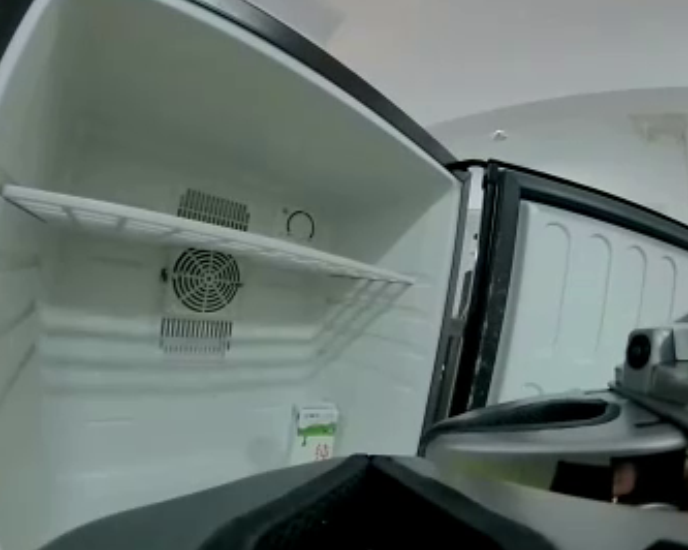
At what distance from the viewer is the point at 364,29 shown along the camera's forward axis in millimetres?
2427

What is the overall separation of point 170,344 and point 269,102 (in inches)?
10.91

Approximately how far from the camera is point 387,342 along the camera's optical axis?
363mm

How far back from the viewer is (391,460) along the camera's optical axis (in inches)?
3.88

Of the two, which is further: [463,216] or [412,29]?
[412,29]

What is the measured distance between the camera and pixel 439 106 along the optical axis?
1868 millimetres

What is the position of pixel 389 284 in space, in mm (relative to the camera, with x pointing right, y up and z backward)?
(55, -11, -374)

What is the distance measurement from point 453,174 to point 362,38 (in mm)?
2916

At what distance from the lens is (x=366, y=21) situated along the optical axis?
7.869ft

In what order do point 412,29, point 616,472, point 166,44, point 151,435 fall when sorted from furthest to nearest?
point 412,29 → point 151,435 → point 166,44 → point 616,472

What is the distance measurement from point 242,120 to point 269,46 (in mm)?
91

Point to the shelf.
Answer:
(201,234)

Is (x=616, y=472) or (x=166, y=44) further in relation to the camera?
(x=166, y=44)

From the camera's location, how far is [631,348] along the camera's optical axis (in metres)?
0.12

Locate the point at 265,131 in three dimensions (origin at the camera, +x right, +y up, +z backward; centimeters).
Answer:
(-7.2, 13.2, -27.4)

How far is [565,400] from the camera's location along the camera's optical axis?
0.434ft

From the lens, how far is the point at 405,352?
342 mm

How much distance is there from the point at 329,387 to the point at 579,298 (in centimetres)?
33.8
